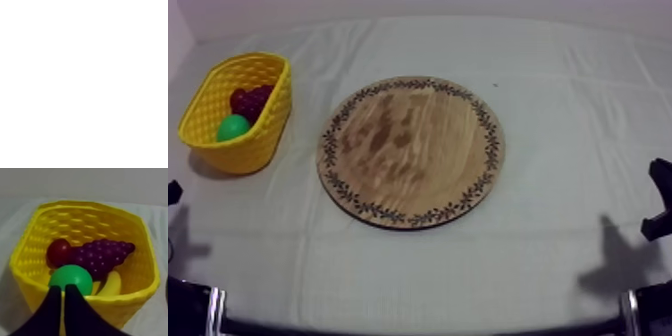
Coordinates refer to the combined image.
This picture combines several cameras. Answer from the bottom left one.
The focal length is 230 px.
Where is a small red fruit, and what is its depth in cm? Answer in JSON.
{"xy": [58, 252], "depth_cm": 39.7}
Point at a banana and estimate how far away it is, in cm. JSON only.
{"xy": [112, 286], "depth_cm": 34.8}
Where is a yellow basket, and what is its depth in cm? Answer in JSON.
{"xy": [36, 228], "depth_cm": 37.1}
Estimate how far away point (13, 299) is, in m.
0.352
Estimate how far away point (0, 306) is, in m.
0.339
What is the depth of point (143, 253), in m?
0.316
